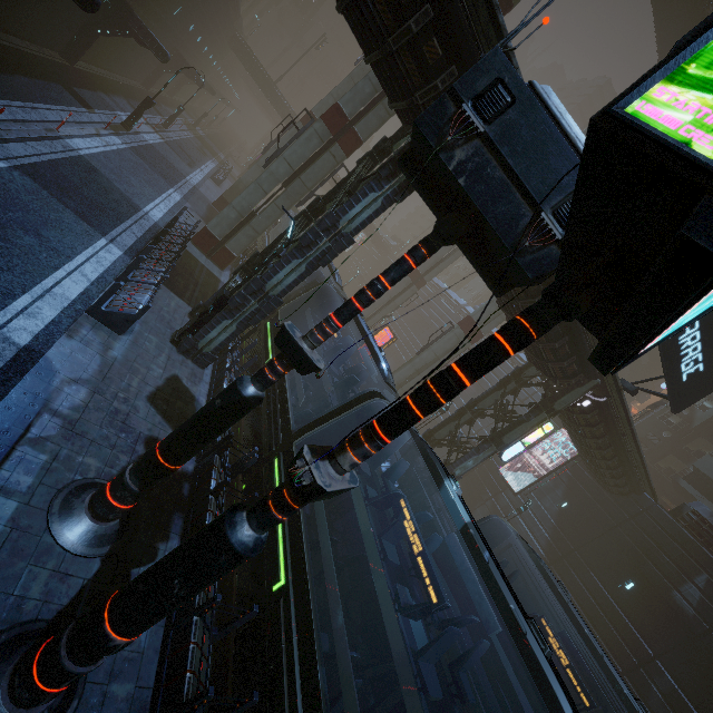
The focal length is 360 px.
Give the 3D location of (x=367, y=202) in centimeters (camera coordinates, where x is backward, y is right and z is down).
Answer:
(-1051, 31, -455)

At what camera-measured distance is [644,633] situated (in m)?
20.2

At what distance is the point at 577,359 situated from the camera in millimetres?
15805

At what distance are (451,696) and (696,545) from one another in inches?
957

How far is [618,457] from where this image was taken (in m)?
21.1

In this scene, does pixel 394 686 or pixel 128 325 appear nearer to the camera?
pixel 394 686

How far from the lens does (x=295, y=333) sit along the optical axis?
547cm

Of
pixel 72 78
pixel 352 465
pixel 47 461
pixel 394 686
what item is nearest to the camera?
pixel 352 465

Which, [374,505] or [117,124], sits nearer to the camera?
[374,505]

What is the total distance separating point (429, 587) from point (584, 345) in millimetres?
13267

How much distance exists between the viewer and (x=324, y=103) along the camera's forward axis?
84.3 ft

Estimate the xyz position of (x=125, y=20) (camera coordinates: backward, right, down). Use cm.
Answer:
(-2064, -1338, -1945)

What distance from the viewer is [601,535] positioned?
79.3 ft

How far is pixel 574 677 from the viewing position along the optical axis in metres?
8.71

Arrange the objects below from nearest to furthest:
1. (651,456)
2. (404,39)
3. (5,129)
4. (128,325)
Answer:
(404,39) → (128,325) → (5,129) → (651,456)

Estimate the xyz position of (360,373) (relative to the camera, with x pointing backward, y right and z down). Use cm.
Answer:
(-1286, 14, 62)

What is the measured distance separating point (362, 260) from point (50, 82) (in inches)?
2406

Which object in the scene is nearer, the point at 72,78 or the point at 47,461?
the point at 47,461

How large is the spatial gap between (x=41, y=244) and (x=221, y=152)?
52.2 meters

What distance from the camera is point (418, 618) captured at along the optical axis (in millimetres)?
6070

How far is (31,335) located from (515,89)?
9.90 m

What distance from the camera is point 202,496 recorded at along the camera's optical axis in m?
8.03

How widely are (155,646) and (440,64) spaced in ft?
44.4
